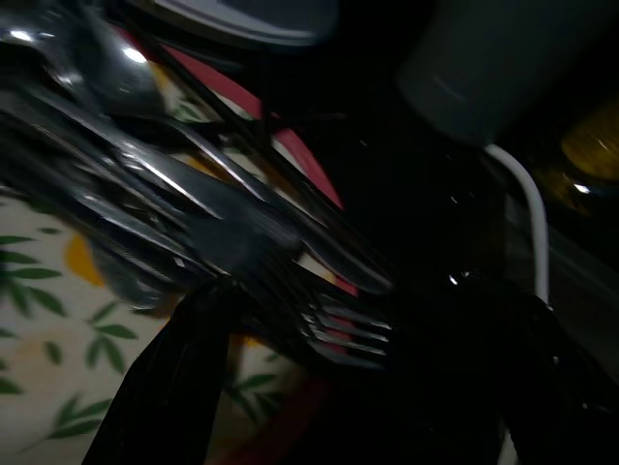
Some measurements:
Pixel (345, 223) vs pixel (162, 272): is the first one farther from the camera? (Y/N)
Y
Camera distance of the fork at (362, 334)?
The distance from the camera to the fork at (362, 334) is 15.0 cm.
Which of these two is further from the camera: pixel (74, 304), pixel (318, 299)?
Of pixel (74, 304) and pixel (318, 299), the camera is farther from pixel (318, 299).
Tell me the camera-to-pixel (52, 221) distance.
The range from the camera to pixel (52, 221) is 12.5 cm.
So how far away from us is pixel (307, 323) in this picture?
In this image, the depth of pixel (307, 323) is roughly 13.7 cm.
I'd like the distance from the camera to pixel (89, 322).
In this image, the depth of pixel (89, 322) is roughly 11.2 cm.
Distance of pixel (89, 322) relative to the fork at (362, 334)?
The real-world distance between the fork at (362, 334) and pixel (89, 322) is approximately 9.2 cm.
